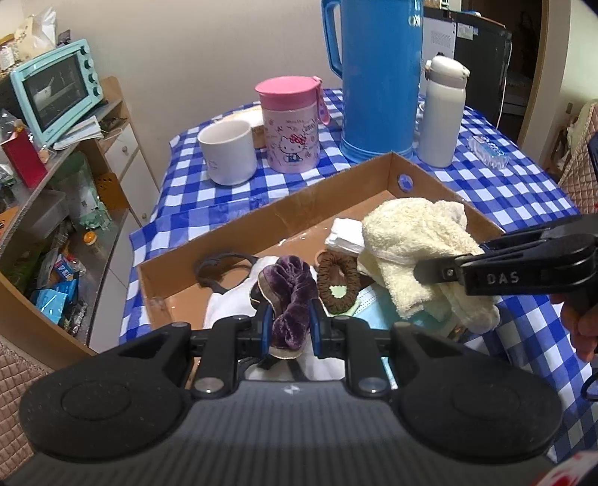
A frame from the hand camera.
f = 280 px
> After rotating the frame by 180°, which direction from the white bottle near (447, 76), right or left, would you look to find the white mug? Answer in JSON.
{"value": "right"}
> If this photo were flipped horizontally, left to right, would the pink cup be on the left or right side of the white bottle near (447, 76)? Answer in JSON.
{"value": "right"}
